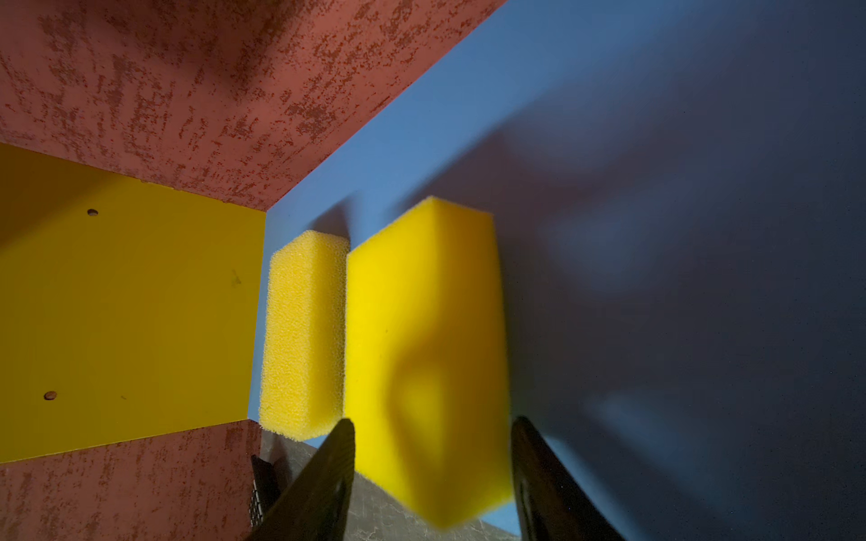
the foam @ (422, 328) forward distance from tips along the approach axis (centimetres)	1.8
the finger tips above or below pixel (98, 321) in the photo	below
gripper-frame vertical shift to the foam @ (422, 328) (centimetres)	up 2.5
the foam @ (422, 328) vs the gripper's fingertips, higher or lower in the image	higher
